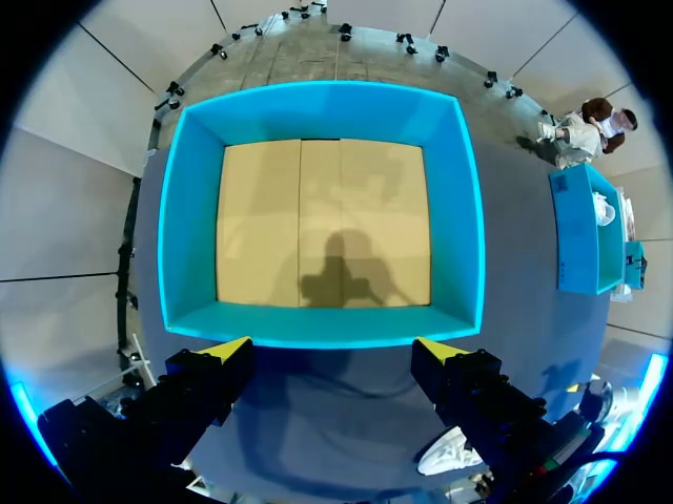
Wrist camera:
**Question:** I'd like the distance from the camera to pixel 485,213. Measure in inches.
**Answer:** 13.6 in

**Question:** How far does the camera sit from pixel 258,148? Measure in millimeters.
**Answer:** 338 mm

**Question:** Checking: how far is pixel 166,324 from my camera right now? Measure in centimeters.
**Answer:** 20.2 cm

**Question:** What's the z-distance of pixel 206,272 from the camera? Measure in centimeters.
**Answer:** 31.0 cm

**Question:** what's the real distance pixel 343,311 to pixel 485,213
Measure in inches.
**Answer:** 12.5 in

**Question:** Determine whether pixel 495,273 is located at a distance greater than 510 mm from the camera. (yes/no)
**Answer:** No

